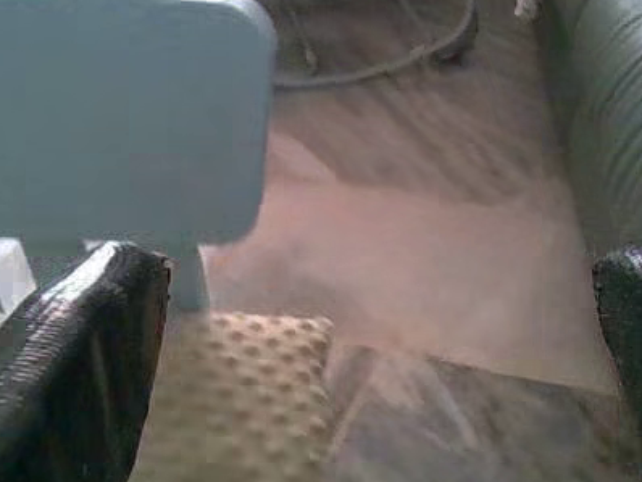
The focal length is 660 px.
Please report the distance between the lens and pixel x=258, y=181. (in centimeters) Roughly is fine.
47 centimeters
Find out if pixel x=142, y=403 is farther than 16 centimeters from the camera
no
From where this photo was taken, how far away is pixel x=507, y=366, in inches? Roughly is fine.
37 inches
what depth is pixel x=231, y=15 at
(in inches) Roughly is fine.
16 inches
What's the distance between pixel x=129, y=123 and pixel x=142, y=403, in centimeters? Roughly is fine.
38 centimeters
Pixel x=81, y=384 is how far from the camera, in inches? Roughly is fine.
3 inches
